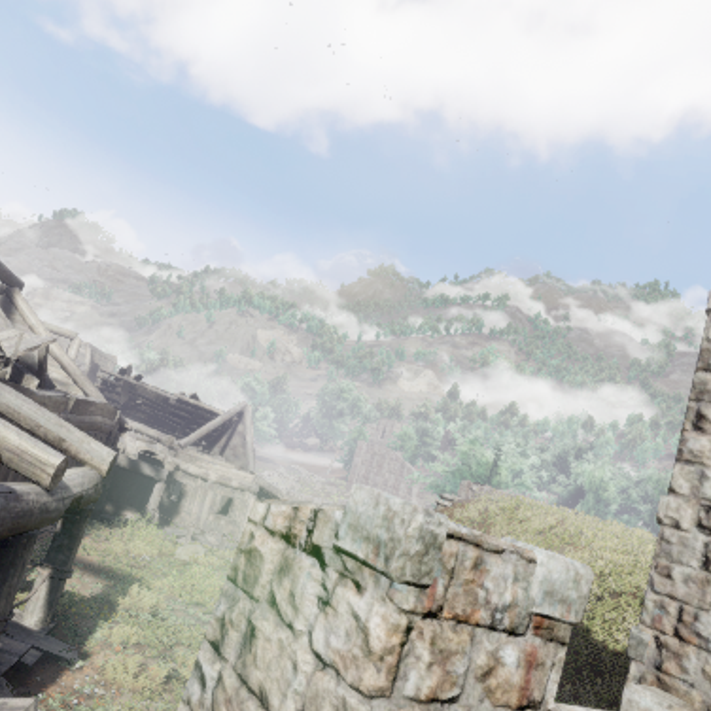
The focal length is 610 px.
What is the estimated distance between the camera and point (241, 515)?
28.1 metres

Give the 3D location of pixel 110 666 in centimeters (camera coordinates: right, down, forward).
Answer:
(-325, 410, 798)

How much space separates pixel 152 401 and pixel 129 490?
727 cm

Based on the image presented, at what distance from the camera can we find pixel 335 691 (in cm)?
251

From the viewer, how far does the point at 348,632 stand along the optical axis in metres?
2.58

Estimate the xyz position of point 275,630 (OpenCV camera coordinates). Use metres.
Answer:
(-0.39, 1.32, 2.93)

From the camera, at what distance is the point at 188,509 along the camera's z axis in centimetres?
2697

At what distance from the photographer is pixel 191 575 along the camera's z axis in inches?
509

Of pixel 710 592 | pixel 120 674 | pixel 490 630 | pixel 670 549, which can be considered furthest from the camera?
pixel 120 674

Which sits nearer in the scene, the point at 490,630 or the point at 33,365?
the point at 490,630

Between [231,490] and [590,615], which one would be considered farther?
[231,490]

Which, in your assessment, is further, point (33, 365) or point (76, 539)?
point (33, 365)

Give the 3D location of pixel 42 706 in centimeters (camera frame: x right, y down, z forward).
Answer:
(-368, 411, 708)

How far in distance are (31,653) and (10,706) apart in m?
2.50

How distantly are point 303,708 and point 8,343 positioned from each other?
1199 cm

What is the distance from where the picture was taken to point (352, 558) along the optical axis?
2699 mm

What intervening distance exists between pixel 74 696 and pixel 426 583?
685cm

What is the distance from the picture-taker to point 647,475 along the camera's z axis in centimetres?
5587

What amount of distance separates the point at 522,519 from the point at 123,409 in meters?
24.8

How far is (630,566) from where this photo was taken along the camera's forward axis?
12.3 m

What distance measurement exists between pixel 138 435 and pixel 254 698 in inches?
957

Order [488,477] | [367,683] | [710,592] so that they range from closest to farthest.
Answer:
[367,683] < [710,592] < [488,477]

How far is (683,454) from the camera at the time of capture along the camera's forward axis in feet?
21.2
